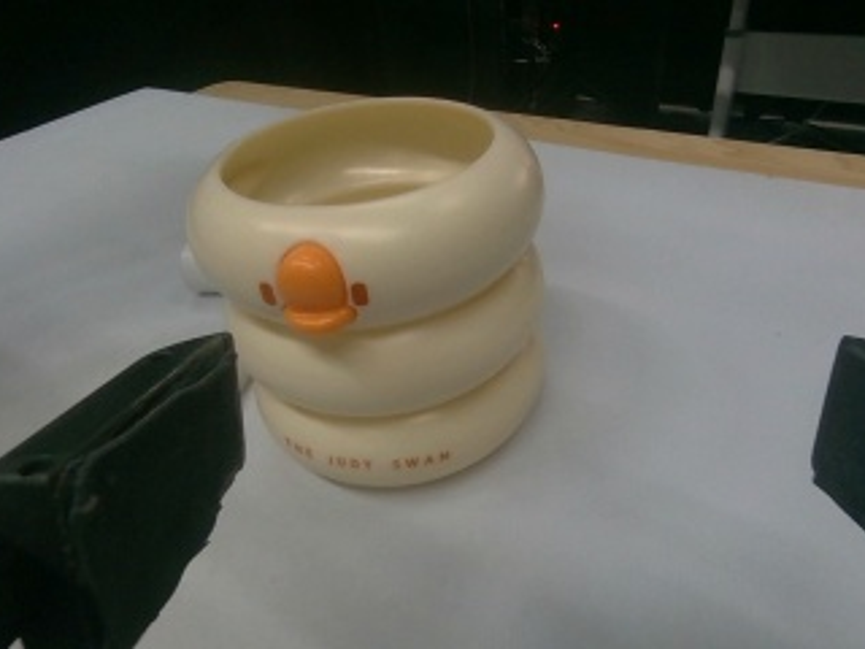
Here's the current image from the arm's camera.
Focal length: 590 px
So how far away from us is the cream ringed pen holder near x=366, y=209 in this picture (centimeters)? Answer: Roughly 13.6 cm.
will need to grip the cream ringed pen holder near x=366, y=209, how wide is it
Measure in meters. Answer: Just about 0.090 m.
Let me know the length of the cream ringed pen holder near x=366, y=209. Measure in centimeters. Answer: My estimate is 12.7 cm.
